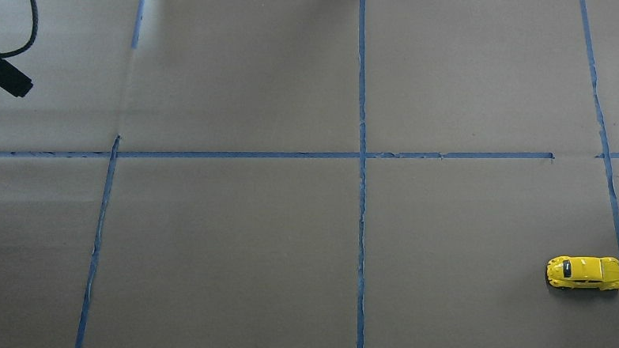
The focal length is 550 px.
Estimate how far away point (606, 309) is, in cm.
81.4
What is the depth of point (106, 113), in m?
0.926
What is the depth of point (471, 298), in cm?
81.7
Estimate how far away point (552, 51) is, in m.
0.975
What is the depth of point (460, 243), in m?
0.849
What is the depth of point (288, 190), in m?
0.873
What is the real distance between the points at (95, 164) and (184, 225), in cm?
18.7
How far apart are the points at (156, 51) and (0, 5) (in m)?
0.306
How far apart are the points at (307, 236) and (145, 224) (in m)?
0.252
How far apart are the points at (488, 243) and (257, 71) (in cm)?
48.7
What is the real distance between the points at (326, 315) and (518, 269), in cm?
29.5
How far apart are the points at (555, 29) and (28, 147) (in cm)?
91.7
